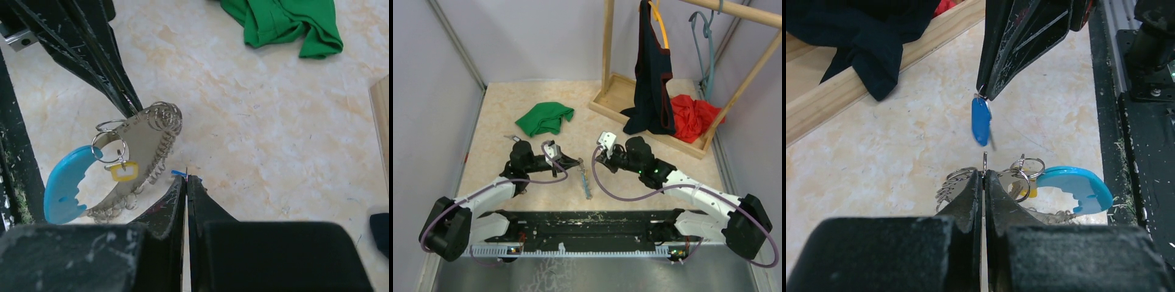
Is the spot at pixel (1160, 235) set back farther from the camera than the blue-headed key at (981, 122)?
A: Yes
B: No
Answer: A
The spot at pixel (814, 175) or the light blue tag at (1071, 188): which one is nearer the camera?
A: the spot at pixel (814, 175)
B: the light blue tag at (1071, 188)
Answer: B
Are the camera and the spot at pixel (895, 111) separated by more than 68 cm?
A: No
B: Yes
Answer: A
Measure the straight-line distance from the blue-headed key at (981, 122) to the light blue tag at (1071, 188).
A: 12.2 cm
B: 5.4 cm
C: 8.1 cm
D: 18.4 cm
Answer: C
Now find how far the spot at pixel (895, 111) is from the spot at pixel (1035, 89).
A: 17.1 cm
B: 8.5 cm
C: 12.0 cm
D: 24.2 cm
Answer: D
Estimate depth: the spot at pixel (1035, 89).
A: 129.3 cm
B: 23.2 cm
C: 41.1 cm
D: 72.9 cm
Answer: C
